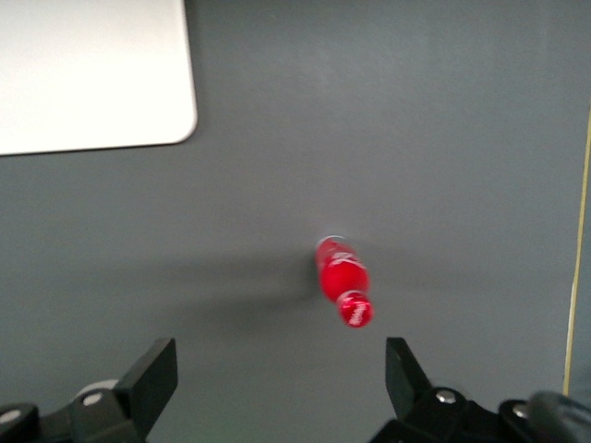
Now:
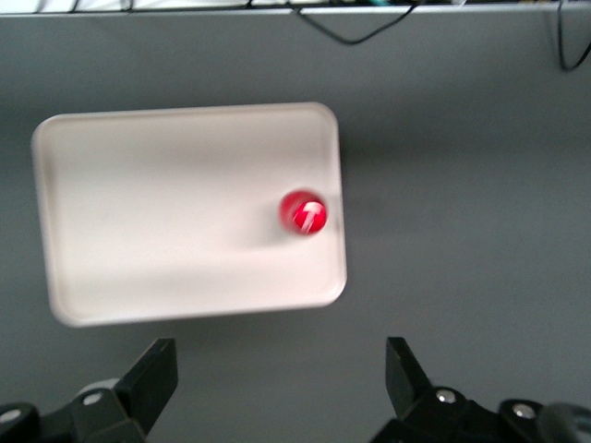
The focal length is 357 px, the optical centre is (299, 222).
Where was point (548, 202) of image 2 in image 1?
[432, 34]
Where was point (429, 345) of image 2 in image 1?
[293, 200]
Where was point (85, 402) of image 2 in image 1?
on the gripper
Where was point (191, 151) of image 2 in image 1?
out of view
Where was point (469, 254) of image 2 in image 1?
[336, 95]
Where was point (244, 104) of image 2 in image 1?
out of view
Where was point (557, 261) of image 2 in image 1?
[442, 107]
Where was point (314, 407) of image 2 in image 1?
[168, 263]
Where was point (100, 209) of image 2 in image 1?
out of view
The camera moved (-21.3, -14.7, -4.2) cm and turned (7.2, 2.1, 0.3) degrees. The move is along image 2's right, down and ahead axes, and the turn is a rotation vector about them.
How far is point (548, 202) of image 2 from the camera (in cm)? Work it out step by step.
In image 1: (432, 34)
Lens distortion: small
Corrected for the turn = (432, 34) rotated by (-7.2, -2.1, -0.3) degrees = (410, 89)
Disparity in x = 410 − 548 = -138 px
Pixels from centre = 410 − 299 = 111 px
Depth = (focal length × move right − pixels from centre × move ahead) / disparity = (357 × (-21.3) − 111 × (-4.2)) / (-138) = (-7604.1 − (-466.2)) / (-138) = -7137.9 / (-138) = 51.7 cm
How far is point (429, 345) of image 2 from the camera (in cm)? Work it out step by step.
In image 1: (293, 200)
Lens distortion: small
Corrected for the turn = (293, 200) rotated by (-7.2, -2.1, -0.3) degrees = (280, 245)
Disparity in x = 280 − 429 = -149 px
Pixels from centre = 280 − 299 = -19 px
Depth = (focal length × move right − pixels from centre × move ahead) / disparity = (357 × (-21.3) − (-19) × (-4.2)) / (-149) = (-7604.1 − 79.8) / (-149) = -7683.9 / (-149) = 51.6 cm
